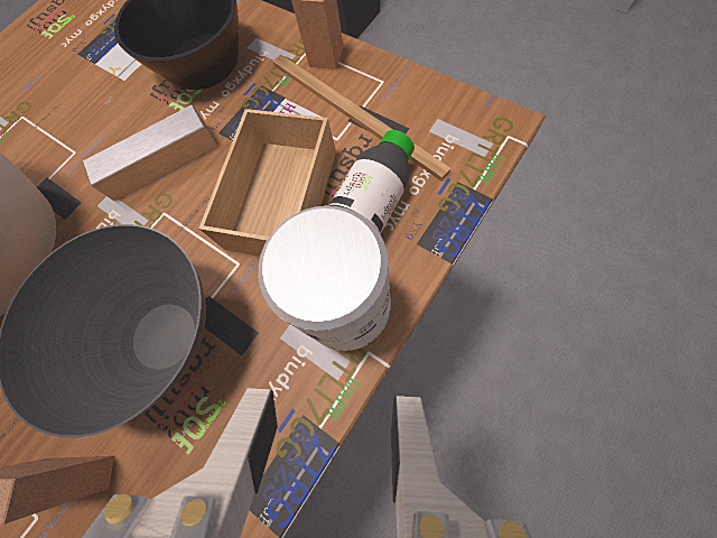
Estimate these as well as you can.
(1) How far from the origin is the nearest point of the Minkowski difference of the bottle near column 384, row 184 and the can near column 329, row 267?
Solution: 1.0 cm
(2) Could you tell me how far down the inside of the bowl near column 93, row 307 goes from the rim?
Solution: 7.1 cm
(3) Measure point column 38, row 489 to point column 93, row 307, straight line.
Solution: 12.6 cm
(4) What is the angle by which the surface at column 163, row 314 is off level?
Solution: 0 deg
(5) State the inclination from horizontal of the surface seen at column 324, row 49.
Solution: 90 deg
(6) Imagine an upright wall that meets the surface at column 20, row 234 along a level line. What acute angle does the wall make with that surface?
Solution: 14 deg
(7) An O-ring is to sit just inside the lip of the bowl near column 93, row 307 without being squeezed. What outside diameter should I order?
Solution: 14.0 cm
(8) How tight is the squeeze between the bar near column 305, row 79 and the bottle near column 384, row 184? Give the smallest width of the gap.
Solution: 0.6 cm
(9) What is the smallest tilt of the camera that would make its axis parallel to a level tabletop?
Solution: 70 deg
